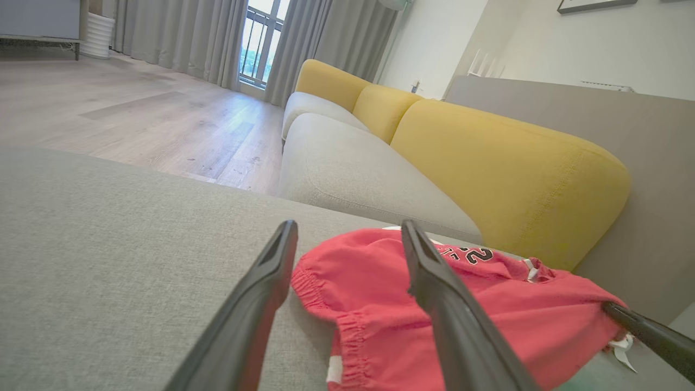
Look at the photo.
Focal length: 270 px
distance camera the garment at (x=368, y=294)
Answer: About 22.7 cm.
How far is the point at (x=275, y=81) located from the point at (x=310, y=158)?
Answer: About 303.3 cm.
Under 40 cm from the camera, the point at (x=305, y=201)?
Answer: No.
